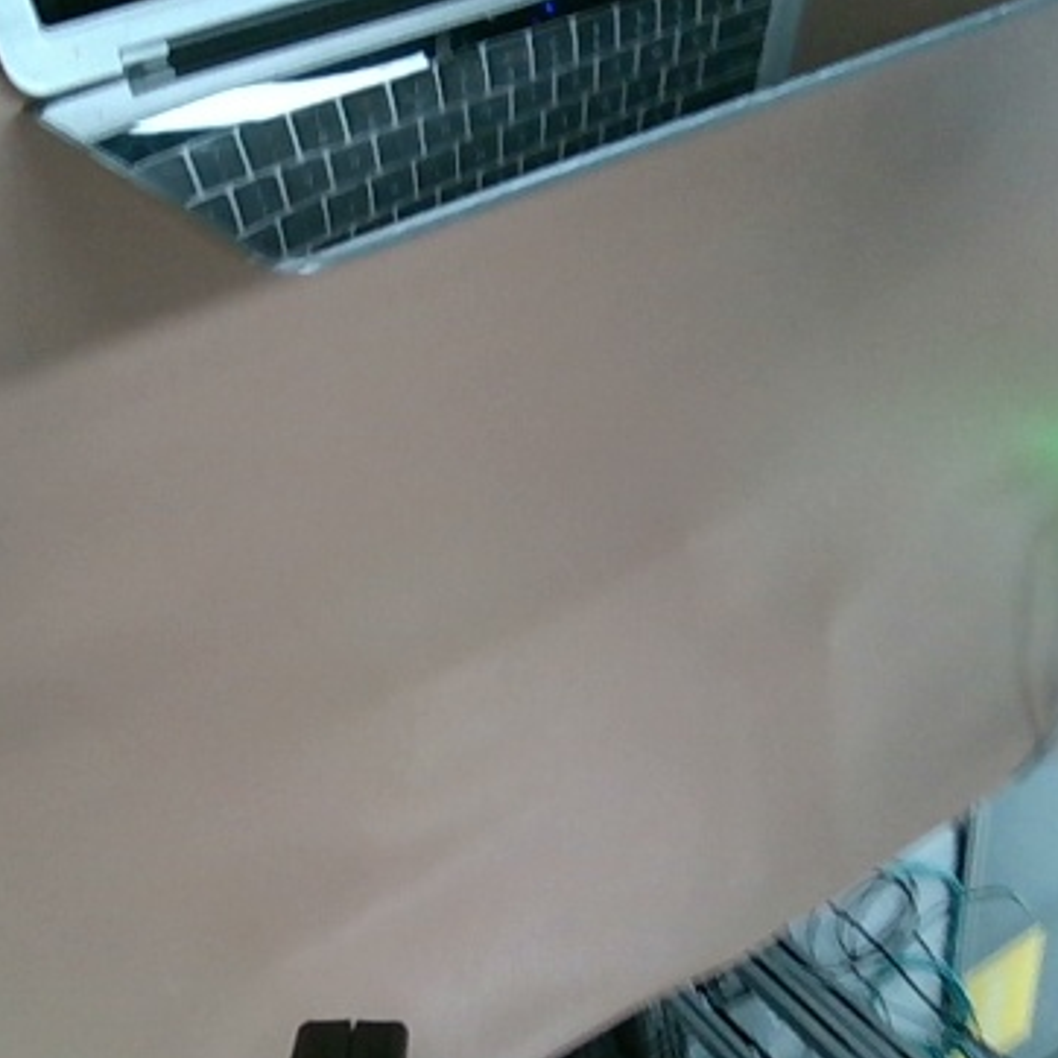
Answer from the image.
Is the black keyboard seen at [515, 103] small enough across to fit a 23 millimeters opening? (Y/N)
N
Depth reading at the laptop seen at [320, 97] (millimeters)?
It's about 368 millimeters away.
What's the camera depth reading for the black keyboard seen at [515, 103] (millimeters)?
Roughly 402 millimeters.
